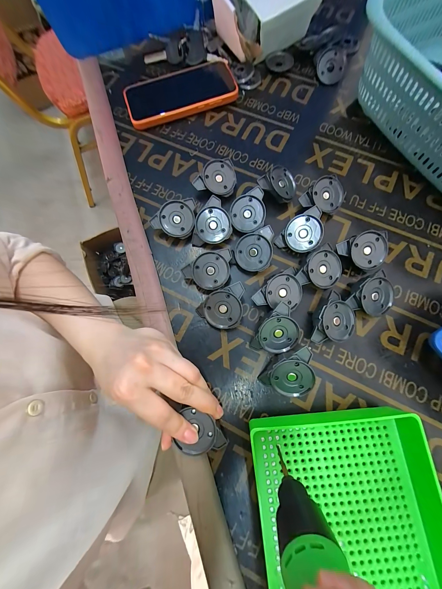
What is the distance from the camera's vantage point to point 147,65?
36.7 centimetres

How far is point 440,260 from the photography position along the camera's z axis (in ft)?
0.84

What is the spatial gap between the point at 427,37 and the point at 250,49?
0.25 meters

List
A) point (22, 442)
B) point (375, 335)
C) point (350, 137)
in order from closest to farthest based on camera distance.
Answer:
point (22, 442), point (375, 335), point (350, 137)

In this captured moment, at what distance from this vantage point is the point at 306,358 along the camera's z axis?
0.696 ft

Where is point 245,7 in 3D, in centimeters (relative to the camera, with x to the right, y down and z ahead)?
(3.4, -39.2, 29.2)

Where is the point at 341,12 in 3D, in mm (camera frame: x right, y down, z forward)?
(210, -491, 371)

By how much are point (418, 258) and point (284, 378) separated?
0.22m

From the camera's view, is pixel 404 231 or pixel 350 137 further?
pixel 350 137

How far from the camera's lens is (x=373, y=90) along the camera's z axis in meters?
0.29

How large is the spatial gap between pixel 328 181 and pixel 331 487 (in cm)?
32.2

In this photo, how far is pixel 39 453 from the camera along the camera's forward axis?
182 mm

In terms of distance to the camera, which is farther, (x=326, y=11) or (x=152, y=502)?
(x=152, y=502)

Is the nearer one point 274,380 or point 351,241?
point 274,380

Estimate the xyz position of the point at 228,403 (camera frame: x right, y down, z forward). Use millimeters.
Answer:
(8, 116, 227)

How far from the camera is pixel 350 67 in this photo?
0.33 meters

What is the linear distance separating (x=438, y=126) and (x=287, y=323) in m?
0.32

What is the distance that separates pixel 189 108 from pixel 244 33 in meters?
0.13

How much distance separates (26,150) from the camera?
1.23 metres

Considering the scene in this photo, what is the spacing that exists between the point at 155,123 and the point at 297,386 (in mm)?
400

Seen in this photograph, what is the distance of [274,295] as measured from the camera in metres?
0.23

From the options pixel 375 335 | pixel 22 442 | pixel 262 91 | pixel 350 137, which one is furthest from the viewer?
pixel 262 91

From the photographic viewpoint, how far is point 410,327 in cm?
24.0
